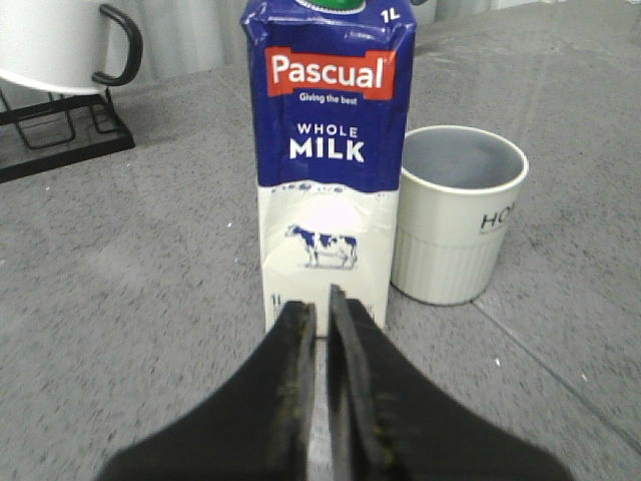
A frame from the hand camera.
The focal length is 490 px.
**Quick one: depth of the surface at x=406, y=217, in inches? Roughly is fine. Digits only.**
11

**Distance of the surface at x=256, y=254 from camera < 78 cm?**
yes

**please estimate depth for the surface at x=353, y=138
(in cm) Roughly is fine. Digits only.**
22

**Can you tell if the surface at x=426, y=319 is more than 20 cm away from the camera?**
yes

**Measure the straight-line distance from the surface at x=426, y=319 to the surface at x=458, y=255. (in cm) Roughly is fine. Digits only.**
5

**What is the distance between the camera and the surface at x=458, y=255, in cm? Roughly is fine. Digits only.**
30

